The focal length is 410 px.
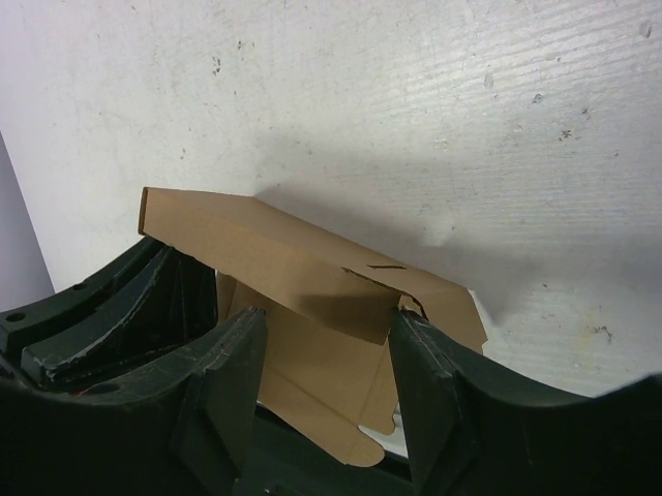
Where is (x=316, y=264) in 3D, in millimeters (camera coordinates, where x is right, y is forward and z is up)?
(-5, 157, -7)

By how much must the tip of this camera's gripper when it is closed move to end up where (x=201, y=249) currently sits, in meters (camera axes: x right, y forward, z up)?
(-0.057, 0.043, 0.017)

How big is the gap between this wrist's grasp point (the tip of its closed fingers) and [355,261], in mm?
31

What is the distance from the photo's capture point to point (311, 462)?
32.3 centimetres

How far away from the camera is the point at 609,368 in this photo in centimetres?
17.3

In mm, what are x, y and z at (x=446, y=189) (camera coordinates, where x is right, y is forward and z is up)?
(56, 196, 27)

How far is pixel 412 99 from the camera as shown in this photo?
0.19 meters

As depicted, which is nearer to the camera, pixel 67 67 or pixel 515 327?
pixel 515 327

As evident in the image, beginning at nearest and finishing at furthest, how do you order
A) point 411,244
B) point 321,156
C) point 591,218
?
point 591,218 < point 411,244 < point 321,156

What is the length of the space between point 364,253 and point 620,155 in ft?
0.37

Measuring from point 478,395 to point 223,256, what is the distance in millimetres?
139

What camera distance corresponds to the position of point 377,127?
0.21 metres

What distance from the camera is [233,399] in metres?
0.10

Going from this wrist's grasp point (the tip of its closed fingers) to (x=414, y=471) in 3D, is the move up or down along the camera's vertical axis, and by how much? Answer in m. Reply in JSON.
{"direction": "down", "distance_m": 0.042}

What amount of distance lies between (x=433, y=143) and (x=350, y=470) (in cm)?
24.1

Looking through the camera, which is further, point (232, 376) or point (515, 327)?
point (515, 327)

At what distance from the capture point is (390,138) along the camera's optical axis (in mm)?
206

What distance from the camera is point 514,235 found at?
0.18 meters

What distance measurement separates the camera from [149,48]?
30.4 cm

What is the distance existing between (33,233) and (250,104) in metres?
0.55

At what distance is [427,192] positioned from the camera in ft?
0.66

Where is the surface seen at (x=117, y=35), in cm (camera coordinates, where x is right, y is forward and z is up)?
(-17.1, 32.5, 17.0)

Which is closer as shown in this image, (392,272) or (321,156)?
(392,272)

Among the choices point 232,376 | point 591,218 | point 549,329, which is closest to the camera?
point 232,376

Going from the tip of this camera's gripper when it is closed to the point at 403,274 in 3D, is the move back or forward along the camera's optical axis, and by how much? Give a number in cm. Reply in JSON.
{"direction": "forward", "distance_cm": 3.2}

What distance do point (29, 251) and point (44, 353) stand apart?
554mm

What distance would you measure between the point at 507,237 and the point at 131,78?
12.29 inches
